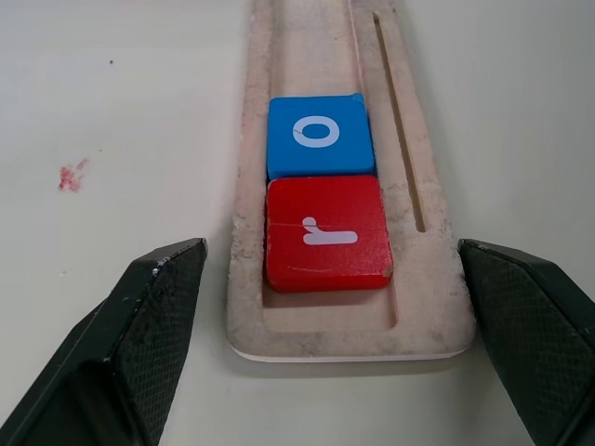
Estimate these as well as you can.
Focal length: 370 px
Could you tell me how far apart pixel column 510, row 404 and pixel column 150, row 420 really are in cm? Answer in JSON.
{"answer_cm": 7.7}
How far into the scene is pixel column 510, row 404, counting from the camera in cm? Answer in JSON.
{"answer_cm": 8.2}
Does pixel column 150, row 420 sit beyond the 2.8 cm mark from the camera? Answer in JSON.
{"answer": true}
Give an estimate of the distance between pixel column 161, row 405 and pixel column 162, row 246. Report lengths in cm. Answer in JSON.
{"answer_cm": 4.1}
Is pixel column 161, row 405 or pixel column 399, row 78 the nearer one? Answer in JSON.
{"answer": "pixel column 161, row 405"}
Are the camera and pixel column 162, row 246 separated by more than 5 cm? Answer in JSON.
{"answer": true}
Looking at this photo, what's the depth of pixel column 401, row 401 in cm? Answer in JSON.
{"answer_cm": 8.1}
